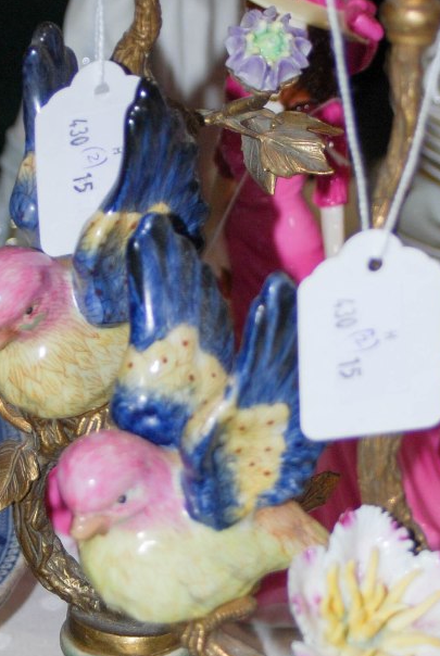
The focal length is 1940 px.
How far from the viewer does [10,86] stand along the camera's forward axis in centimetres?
229

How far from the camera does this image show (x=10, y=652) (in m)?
0.95

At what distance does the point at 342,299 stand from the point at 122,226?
5.9 inches

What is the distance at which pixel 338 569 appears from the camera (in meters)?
0.59

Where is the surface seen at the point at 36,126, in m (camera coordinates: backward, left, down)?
(-0.73, 0.07, -0.08)

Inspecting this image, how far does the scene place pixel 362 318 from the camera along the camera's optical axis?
578 millimetres

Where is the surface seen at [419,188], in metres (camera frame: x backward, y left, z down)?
(-1.15, -0.12, -0.08)

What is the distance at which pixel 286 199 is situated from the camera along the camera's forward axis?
101 cm

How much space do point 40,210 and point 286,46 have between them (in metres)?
0.14

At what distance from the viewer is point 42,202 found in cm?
73

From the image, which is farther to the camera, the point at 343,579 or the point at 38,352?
the point at 38,352

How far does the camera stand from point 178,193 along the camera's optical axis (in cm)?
72

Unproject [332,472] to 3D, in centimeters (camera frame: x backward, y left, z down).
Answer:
(-75, -4, 6)

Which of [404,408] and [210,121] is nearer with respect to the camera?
[404,408]

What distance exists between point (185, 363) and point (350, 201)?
51 centimetres

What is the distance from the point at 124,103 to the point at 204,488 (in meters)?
0.16

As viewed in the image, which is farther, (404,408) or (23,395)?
(23,395)

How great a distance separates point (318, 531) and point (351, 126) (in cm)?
14

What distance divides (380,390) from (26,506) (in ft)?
0.75

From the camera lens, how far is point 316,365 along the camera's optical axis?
1.91ft

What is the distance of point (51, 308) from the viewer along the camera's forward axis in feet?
2.34
